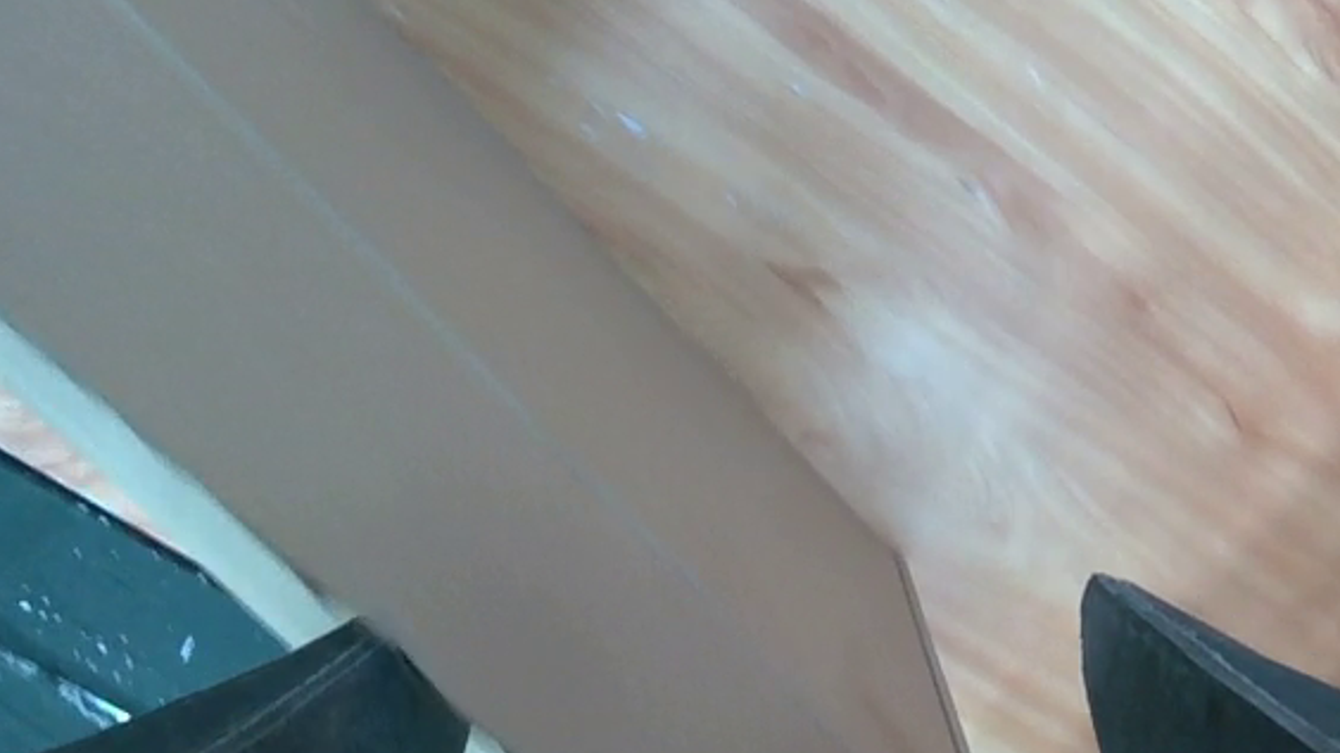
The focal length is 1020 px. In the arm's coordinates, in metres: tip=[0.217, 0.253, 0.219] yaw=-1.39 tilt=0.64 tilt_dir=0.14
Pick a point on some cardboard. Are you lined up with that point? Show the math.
Cardboard: pixel (131, 115)
Going straight down, the gripper lands at: (753, 390)
Error right in the image ≈ -0.085 m
Error up in the image ≈ 0.069 m
Image right, in the arm's axes = (cos(yaw), sin(yaw)) = (cos(-1.39), sin(-1.39)) = (0.180, -0.984)
Image up, in the arm's axes = (-sin(yaw), cos(yaw)) = (0.984, 0.180)
Move = error right · image right + error up · image up = -0.085 · (0.180, -0.984) + 0.069 · (0.984, 0.180) = (0.053, 0.096) m
New position = tip + move = (0.217, 0.253) + (0.053, 0.096) = (0.270, 0.349) m
Length of the move = √(0.053² + 0.096²) = 0.110 m
Lined up (within 0.02 m)? 0.110 ≥ 0.02, so no
